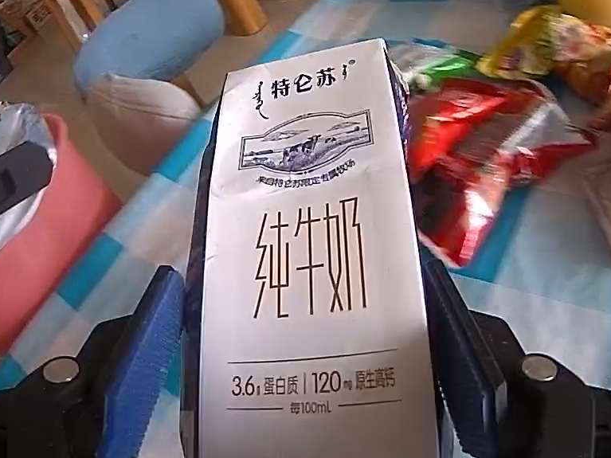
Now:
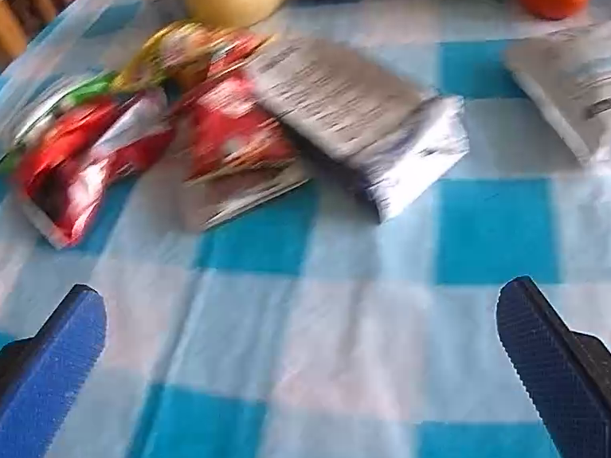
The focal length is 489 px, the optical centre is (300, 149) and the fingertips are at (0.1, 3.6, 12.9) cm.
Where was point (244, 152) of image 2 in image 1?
out of view
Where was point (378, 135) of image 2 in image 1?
out of view
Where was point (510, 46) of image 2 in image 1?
out of view
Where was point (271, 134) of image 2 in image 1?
out of view
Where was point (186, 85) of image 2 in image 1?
[577, 87]
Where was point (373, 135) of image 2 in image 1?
out of view
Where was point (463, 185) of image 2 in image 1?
out of view
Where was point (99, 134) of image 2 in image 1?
[499, 132]
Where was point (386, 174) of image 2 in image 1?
out of view
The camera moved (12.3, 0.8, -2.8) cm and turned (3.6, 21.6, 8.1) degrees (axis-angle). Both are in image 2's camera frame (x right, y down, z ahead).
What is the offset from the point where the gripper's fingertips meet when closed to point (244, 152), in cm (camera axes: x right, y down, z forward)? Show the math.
Match in image 1: out of view, so can't triangulate
Estimated depth ~ 23.5 cm
Right of the camera = (x - centre x) * depth / focal length = (244 - 300) * 23.5 / 489 = -2.7 cm
Down from the camera = (y - centre y) * depth / focal length = (152 - 149) * 23.5 / 489 = 0.1 cm
Offset = (right, down, depth) - fingertips = (-2.7, 0.1, 23.5) - (0.1, 3.6, 12.9) = (-2.8, -3.5, 10.6) cm
Between the fingers? no
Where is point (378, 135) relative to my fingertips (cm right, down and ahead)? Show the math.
Match in image 1: out of view, so can't triangulate
Estimated depth ~ 21.7 cm
Right of the camera = (x - centre x) * depth / focal length = (378 - 300) * 21.7 / 489 = 3.5 cm
Down from the camera = (y - centre y) * depth / focal length = (135 - 149) * 21.7 / 489 = -0.6 cm
Offset = (right, down, depth) - fingertips = (3.5, -0.6, 21.7) - (0.1, 3.6, 12.9) = (3.4, -4.2, 8.8) cm
Between the fingers? no
